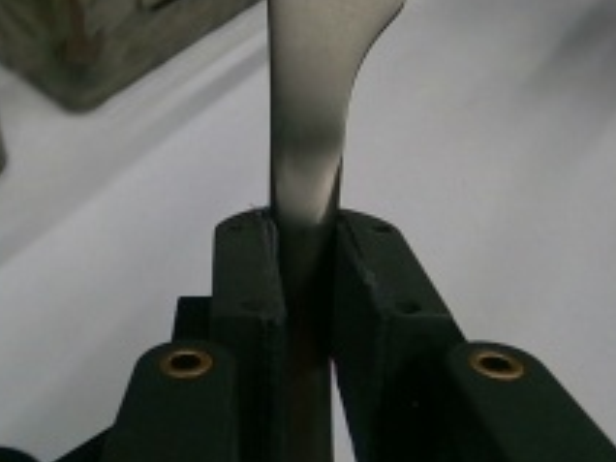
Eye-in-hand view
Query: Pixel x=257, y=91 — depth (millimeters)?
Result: 270 millimeters, roughly.
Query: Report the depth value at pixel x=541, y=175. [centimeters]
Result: It's about 27 centimeters away.
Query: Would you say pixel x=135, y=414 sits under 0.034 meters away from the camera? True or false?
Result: False.
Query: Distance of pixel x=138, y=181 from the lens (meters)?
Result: The depth is 0.23 meters.
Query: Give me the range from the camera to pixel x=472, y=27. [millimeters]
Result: 328 millimeters.
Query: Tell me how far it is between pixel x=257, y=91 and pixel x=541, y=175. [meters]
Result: Roughly 0.12 meters.
